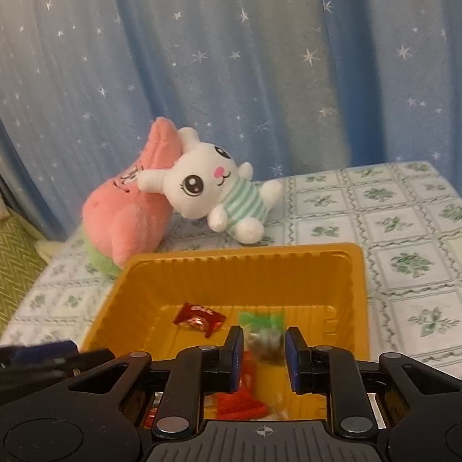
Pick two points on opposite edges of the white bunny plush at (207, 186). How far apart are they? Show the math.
Physical span ≈ 10.8 cm
Edges: (188, 219), (228, 153)
Apparent span = √((228 − 188)² + (219 − 153)²) = 77 px
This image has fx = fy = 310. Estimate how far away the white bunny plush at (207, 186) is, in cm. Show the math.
Depth = focal length × physical span / apparent span = 310 × 10.8 / 77 = 43.5 cm
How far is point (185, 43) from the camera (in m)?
0.530
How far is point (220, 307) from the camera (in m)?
0.360
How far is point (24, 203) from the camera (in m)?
1.041
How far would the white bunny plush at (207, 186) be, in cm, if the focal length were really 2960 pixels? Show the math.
Depth = focal length × physical span / apparent span = 2960 × 10.8 / 77 = 415.2 cm
